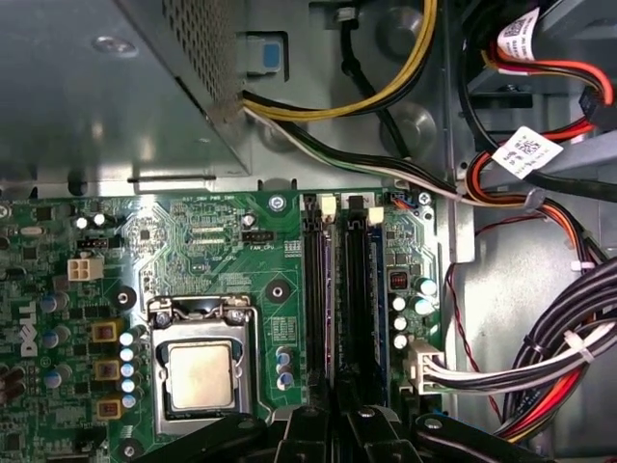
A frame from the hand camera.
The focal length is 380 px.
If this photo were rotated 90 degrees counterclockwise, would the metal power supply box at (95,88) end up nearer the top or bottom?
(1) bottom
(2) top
(1) bottom
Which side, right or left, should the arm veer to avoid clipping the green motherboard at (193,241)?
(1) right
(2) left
(1) right
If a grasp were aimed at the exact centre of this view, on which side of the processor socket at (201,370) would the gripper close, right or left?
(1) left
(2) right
(2) right
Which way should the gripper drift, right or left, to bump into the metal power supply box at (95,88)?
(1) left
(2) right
(1) left
